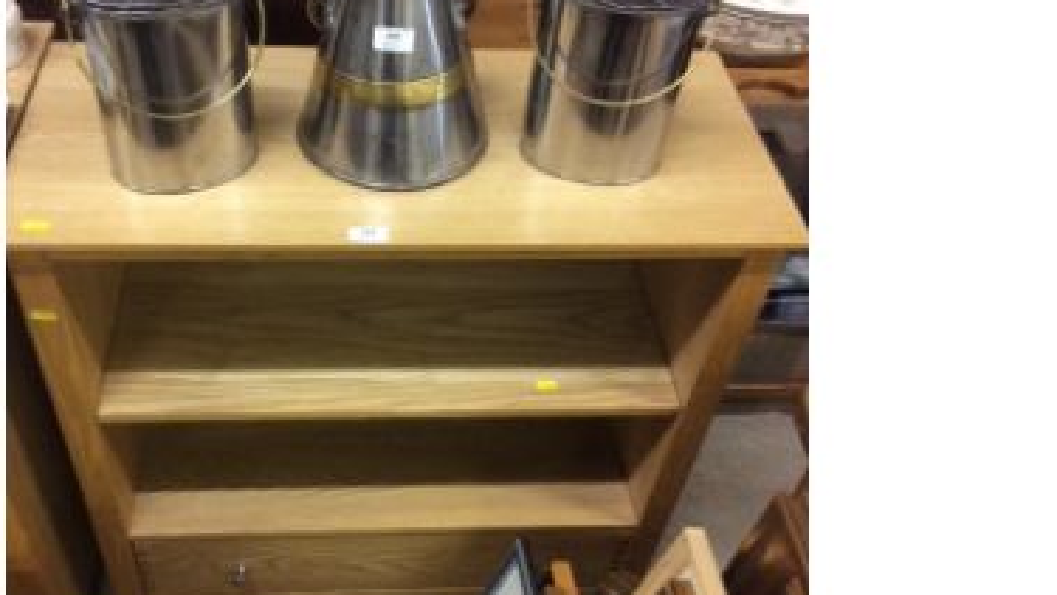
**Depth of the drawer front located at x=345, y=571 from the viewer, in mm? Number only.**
1755

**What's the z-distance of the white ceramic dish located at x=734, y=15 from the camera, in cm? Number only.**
170.6

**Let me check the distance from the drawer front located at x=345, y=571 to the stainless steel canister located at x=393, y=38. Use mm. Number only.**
859

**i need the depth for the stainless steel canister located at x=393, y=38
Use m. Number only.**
1.208

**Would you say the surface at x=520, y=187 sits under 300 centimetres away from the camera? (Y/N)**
Y

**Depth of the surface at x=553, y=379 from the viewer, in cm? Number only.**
151.7

